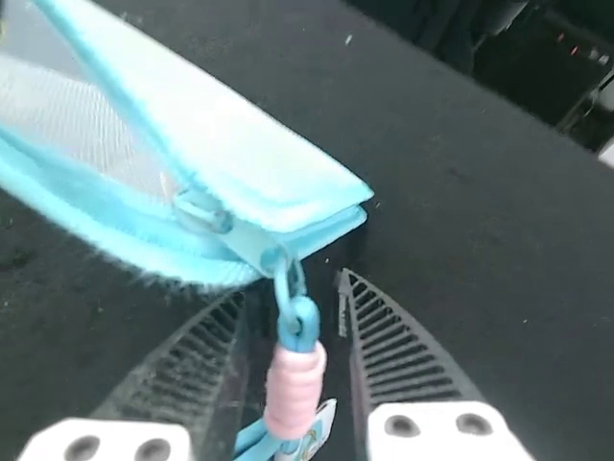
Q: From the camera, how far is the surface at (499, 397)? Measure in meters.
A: About 0.224 m.
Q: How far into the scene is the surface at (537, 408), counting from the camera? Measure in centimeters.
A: The surface at (537, 408) sits about 22.6 cm away.
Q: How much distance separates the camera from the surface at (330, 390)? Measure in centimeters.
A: I'd say 19.2 cm.
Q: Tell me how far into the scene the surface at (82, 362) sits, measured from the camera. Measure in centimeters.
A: I'd estimate 18.5 cm.
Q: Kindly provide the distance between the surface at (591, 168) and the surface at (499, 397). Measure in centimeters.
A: approx 23.2 cm
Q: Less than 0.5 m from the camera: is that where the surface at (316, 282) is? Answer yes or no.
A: yes
